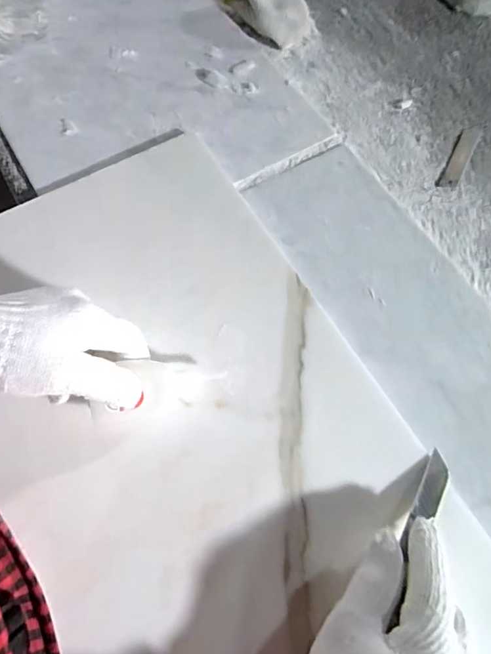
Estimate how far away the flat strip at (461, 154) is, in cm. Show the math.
Edge pixels: (474, 127), (444, 188)
True size ≈ 7.2 cm
Size in the image = √((474 − 444)² + (188 − 127)²) = 68 px
Focal length ≈ 440 px
Distance = focal length × true size ÷ size in the image = 440 × 7.2 ÷ 68 = 46.6 cm
